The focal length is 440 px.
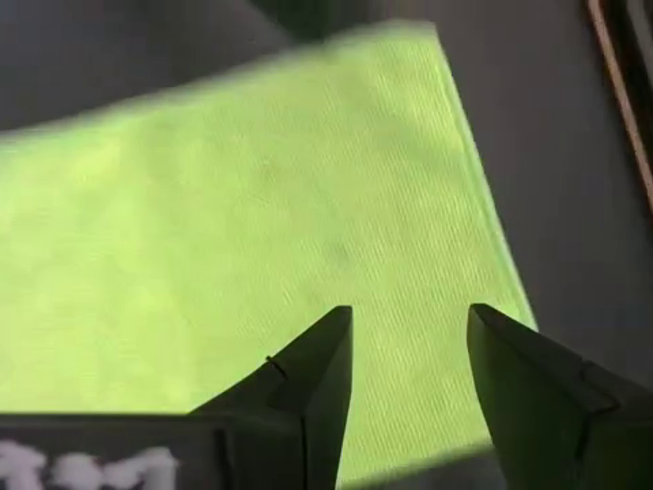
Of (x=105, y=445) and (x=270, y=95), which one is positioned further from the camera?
(x=270, y=95)

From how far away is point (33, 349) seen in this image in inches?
8.30

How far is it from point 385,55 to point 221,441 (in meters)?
0.212

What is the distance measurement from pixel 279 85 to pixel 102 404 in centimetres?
16.8

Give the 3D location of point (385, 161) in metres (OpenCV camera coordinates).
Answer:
(0.028, -0.039, 0.206)

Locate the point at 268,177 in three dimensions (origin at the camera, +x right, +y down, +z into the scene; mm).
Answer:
(-26, -32, 210)

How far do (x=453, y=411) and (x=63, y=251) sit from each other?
0.194 meters

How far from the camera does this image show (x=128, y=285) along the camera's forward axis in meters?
0.210

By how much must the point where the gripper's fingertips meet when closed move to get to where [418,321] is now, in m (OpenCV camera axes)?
(0.022, 0.016, 0.091)

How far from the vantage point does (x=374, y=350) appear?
0.199 metres

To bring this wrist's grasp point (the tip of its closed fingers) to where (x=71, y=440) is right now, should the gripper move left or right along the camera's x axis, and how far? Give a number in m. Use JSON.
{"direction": "left", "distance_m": 0.041}

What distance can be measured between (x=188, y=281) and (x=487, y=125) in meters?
0.161

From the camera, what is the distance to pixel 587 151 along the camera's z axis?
0.208 meters

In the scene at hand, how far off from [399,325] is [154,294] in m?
0.113

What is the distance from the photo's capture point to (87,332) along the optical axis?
209 millimetres

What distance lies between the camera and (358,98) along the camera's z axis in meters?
0.210

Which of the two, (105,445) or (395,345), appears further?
(395,345)

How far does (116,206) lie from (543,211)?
0.204 meters

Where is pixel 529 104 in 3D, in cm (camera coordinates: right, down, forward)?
(10.2, -7.1, 21.2)

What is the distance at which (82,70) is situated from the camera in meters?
0.227

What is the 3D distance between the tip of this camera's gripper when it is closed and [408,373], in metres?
0.099

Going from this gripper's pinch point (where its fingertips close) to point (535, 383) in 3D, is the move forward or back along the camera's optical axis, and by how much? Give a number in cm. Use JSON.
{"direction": "back", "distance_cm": 3.9}

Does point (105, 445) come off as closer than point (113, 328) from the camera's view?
Yes

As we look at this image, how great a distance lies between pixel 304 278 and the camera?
204 millimetres

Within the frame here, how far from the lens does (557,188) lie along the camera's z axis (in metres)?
0.207
